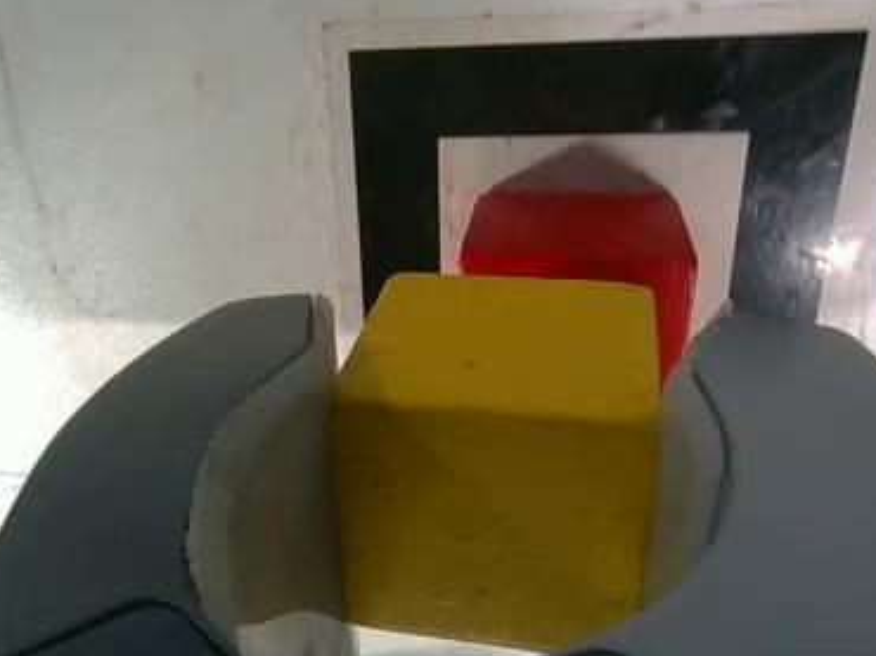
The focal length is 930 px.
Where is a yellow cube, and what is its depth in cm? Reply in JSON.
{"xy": [496, 399], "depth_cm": 10.8}
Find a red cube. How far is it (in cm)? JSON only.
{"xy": [595, 238], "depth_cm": 16.2}
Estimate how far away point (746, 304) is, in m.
0.19
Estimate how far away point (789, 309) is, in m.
0.19
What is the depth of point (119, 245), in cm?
22.1
